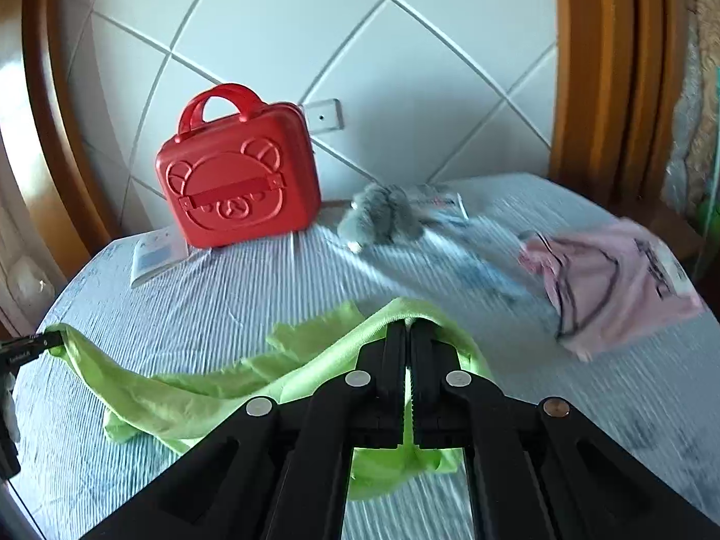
When the grey plush toy is pulled away from the white booklet, which side of the grey plush toy goes last, right or left? -> Left
If the grey plush toy were shoved sideways into the white booklet, which side of the grey plush toy would take the hit, right or left, as the camera sees it? -> Left
Is this statement true or false: the red plastic case at pixel (237, 178) is smaller than the grey plush toy in real life? -> False
Scanned at equal distance, which of the grey plush toy or the red plastic case at pixel (237, 178) would fill more pixels of a time-of-flight sensor's image? -> The red plastic case
